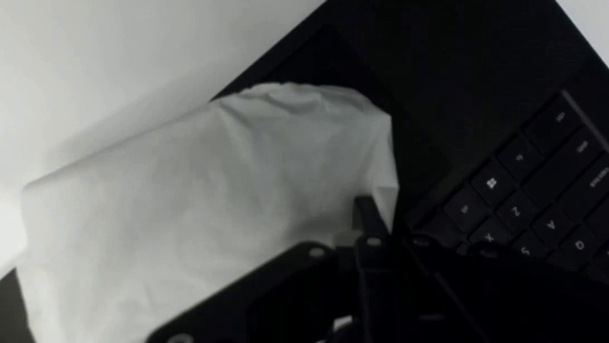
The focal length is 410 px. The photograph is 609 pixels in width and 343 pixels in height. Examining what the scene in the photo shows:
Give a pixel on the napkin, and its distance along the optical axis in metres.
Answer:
(188, 217), 0.164 metres

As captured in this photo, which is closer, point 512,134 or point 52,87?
point 52,87

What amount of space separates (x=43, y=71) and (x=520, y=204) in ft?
0.758

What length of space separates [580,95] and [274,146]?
0.161 meters

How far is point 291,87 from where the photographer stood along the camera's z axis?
6.73 inches

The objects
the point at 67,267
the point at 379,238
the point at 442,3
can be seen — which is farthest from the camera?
the point at 442,3

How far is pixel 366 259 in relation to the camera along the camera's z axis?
0.118m

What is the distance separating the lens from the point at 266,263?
0.378ft

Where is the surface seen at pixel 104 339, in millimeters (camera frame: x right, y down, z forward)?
(-77, 65, 156)

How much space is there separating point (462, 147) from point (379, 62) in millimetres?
58

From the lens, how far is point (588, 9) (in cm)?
21.6

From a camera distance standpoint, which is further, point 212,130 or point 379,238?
point 212,130

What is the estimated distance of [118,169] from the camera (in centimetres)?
16.2

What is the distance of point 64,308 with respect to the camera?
156 millimetres

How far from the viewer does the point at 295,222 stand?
0.165m

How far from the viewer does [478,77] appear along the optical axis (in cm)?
20.3

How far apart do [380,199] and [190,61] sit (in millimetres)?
105

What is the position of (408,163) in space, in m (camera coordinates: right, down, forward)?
(0.050, -0.004, 0.198)
